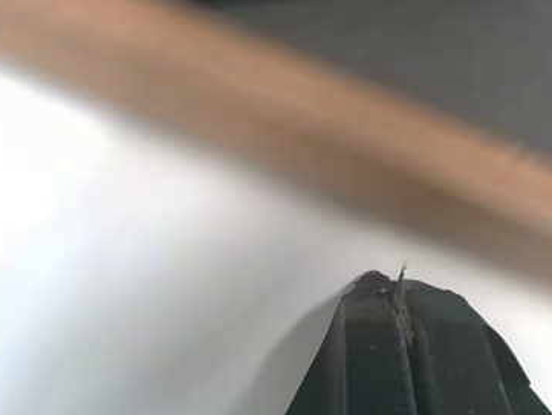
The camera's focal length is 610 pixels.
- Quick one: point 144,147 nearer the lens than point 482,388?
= No.
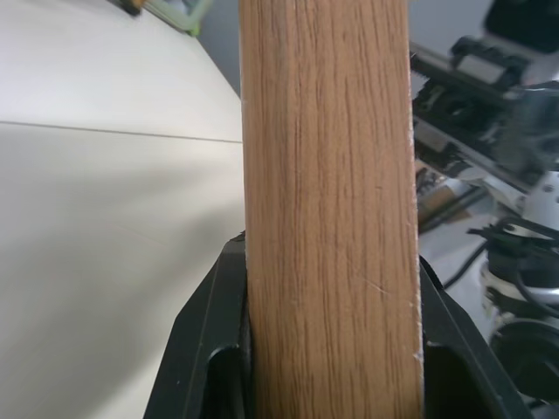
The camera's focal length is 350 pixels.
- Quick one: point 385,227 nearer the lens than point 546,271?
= Yes.
